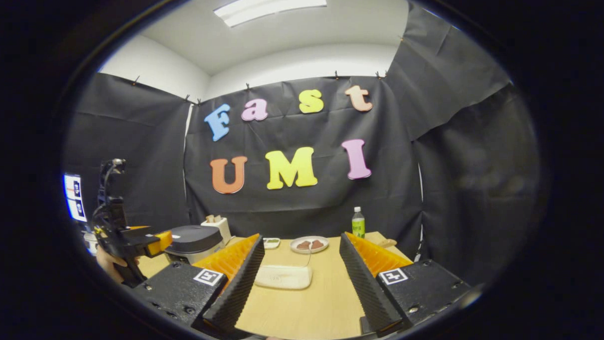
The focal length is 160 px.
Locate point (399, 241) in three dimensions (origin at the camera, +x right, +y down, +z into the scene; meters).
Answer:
(0.709, 0.572, 0.882)

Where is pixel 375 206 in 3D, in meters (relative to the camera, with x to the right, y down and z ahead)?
(0.500, 0.274, 0.977)

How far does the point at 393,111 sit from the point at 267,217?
1.334 m

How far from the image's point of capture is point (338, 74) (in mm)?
1296

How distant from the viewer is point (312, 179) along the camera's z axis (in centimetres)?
110.6

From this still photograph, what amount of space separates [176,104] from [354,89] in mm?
1739

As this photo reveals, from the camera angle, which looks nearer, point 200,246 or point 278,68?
point 200,246

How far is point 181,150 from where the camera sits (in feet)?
3.468

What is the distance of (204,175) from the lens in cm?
106.1

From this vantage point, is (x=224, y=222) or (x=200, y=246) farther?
(x=224, y=222)

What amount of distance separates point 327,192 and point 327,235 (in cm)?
33.5

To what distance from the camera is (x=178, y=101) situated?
3.728 feet

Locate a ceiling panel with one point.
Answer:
[269,6]

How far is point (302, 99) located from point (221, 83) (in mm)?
1403

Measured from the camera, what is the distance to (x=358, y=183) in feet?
3.388

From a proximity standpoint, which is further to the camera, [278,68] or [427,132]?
[278,68]

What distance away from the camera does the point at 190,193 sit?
1003 millimetres

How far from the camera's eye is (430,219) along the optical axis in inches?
30.60
